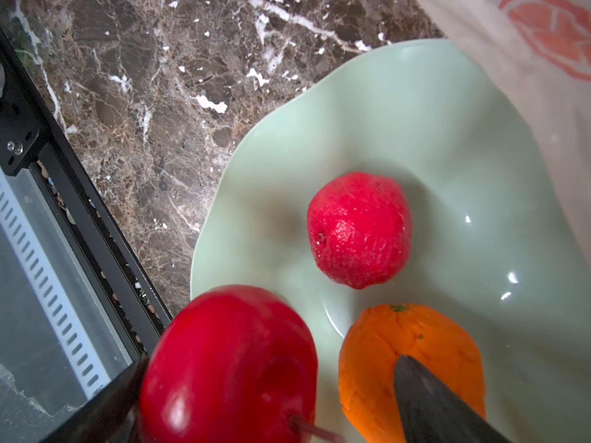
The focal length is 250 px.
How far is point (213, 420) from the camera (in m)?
0.061
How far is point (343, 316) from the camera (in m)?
0.173
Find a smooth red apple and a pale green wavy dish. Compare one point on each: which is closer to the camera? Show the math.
Smooth red apple: pixel (232, 363), depth ≈ 6.6 cm
Pale green wavy dish: pixel (402, 111), depth ≈ 12.3 cm
Comparison: 6.6 < 12.3
Closer: smooth red apple
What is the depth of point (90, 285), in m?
0.247
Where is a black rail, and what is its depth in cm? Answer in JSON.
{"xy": [73, 169], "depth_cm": 25.5}
